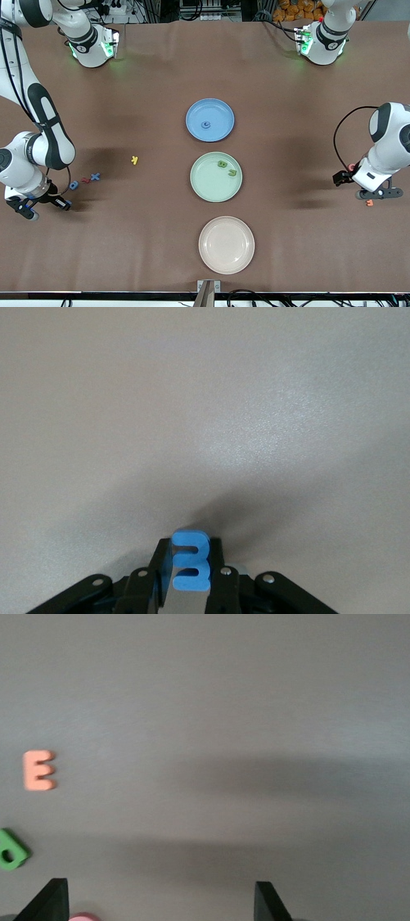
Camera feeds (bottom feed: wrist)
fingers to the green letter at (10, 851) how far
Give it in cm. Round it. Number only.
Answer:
17
